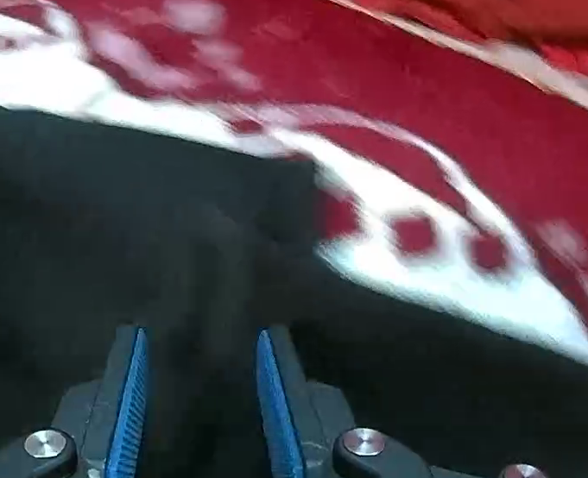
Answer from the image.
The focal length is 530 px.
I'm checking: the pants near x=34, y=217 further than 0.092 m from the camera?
yes

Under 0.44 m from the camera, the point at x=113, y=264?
yes

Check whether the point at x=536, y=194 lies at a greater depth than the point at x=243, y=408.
yes

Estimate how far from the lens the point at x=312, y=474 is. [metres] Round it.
around 0.08 m

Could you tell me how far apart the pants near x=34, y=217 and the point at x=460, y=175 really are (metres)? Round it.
around 0.18 m

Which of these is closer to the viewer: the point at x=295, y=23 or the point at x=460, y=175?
the point at x=460, y=175

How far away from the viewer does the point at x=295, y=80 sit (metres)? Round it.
around 0.25 m

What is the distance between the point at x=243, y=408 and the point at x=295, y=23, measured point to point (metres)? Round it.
around 0.22 m

